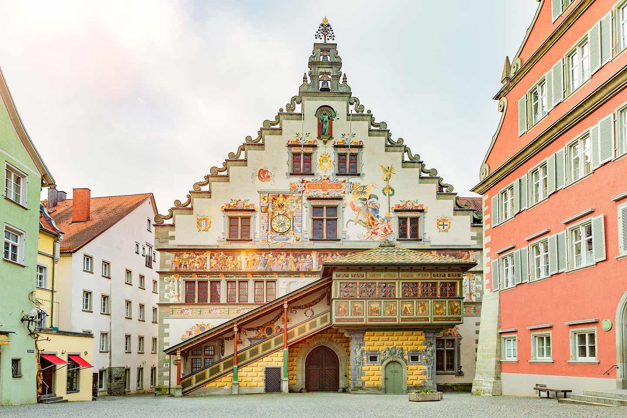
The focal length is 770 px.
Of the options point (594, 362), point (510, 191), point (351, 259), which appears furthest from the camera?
point (351, 259)

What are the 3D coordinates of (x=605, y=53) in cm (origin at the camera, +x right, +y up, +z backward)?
(758, 404, -2011)

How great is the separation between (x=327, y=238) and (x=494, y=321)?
1158 cm

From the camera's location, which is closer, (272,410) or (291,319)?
(272,410)

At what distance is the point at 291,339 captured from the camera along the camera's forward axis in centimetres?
3444

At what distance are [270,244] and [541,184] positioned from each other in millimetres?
16138

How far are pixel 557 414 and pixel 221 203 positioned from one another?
945 inches

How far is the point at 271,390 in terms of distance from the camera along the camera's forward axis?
3434 cm

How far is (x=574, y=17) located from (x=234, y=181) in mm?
19944

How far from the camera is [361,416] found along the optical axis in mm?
18109

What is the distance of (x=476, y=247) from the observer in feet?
124

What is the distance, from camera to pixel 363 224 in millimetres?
37906

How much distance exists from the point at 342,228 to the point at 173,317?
9.19 metres

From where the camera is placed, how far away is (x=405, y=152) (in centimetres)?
3884

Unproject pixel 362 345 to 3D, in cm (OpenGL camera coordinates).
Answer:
(210, -593, -3350)

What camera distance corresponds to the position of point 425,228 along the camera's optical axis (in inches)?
1501

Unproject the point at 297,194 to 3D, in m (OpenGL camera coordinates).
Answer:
(-0.78, 0.70, -38.06)

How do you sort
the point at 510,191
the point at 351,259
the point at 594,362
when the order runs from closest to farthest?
the point at 594,362, the point at 510,191, the point at 351,259

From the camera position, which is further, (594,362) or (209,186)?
(209,186)

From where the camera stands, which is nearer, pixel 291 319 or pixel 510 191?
pixel 510 191

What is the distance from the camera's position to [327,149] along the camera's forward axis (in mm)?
38562

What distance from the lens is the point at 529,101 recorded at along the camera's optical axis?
26.1 meters

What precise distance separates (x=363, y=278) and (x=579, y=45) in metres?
14.7
